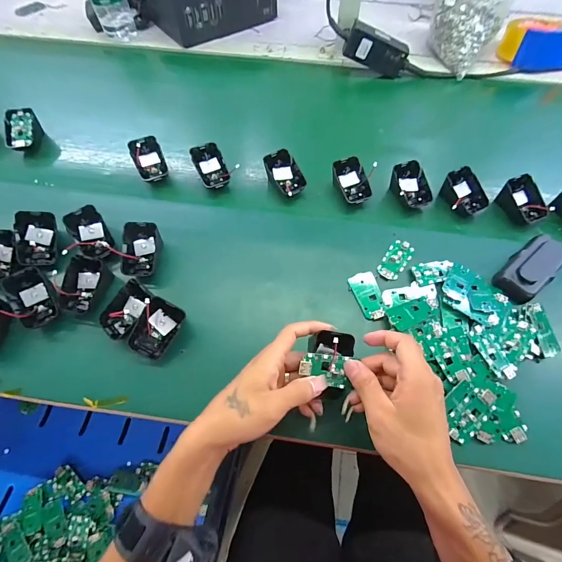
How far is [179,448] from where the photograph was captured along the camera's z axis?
0.892 feet

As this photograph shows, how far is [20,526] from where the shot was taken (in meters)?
0.483

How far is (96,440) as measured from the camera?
547 millimetres

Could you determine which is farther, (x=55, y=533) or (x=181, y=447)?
(x=55, y=533)

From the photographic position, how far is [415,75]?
660 millimetres

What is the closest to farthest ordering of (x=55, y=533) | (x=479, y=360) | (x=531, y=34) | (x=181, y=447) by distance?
(x=181, y=447), (x=479, y=360), (x=55, y=533), (x=531, y=34)

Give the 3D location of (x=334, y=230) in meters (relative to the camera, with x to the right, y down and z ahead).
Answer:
(0.080, -0.072, 0.473)

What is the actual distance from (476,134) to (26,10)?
1.094 m

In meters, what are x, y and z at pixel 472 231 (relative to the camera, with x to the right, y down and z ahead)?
(0.286, -0.072, 0.471)

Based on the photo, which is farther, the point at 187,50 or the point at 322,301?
the point at 187,50

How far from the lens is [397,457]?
0.247 m

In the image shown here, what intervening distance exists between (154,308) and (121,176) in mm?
293

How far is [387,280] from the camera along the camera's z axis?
416 mm

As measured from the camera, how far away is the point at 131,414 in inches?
14.18

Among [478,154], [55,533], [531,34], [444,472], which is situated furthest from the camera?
[478,154]

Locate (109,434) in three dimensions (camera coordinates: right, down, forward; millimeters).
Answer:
(-297, 268, 548)

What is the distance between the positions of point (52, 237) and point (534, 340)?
0.627 m

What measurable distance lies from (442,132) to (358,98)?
0.662ft

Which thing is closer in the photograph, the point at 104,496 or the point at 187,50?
the point at 104,496

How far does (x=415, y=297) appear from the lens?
0.399 metres

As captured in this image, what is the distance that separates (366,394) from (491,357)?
0.584ft

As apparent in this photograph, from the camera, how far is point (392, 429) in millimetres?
254

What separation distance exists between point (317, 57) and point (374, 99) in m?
0.146
